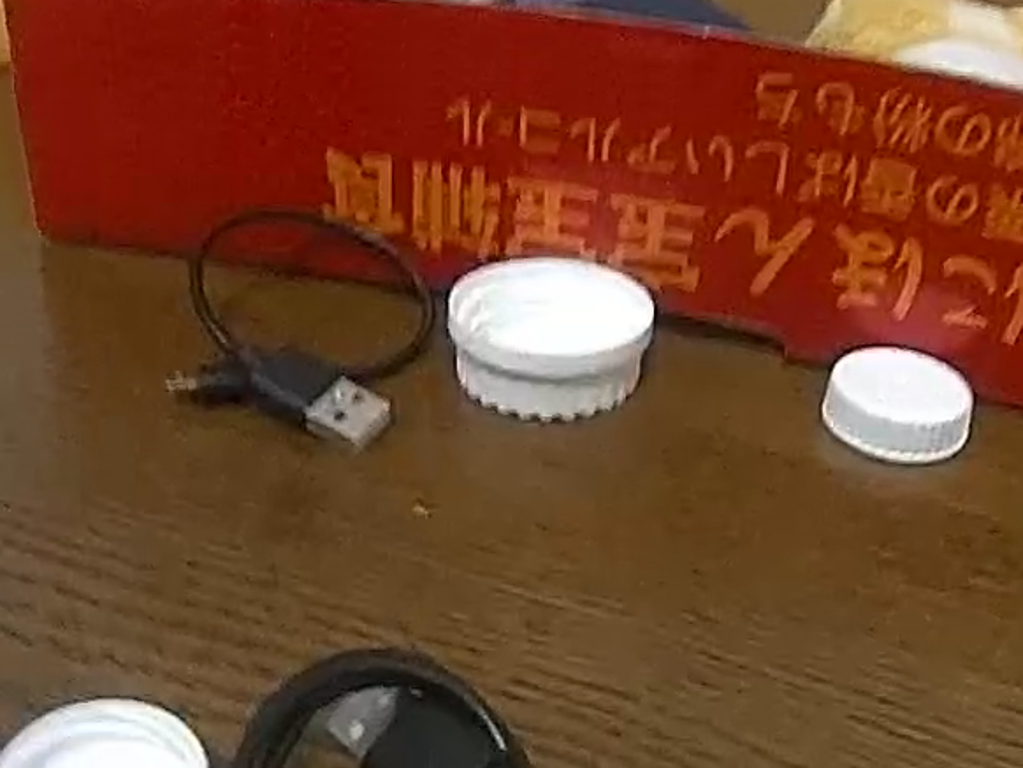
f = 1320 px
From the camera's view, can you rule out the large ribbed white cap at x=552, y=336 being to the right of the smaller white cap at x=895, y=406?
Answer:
yes
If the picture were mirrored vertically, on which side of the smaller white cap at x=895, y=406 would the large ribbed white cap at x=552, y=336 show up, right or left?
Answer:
left
